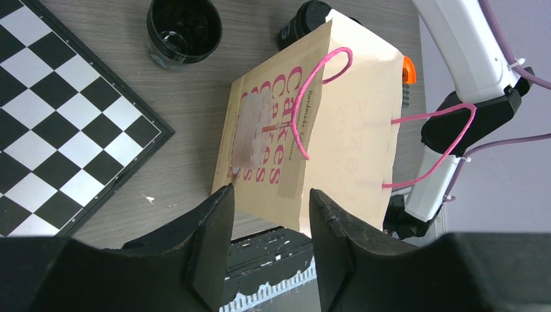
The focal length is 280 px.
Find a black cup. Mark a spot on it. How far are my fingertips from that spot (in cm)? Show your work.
Where the fingertips would meet: at (270, 191), depth ≈ 14.9 cm
Black cup: at (184, 23), depth ≈ 40.6 cm
Forward = object depth − fingertip depth = 40.6 − 14.9 = 25.7 cm
Right of the fingertips ≈ -12.9 cm
Down from the fingertips ≈ -21.4 cm
Straight-line distance = √(forward² + right² + down²) = √(25.7² + (-12.9)² + (-21.4)²) = 35.8 cm
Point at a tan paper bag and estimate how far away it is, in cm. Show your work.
Pixel: (351, 106)
Edge pixels: (294, 228), (333, 18)
Size in the image = √((333 − 294)² + (228 − 18)²) = 214 px
Real size ≈ 20.3 cm
Distance from the camera = focal length × real size ÷ size in the image = 280 × 20.3 ÷ 214 = 26.6 cm
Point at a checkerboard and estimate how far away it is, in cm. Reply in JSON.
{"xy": [83, 132], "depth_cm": 36.7}
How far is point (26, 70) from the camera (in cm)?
33.7
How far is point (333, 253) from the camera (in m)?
0.088
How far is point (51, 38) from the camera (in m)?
0.350
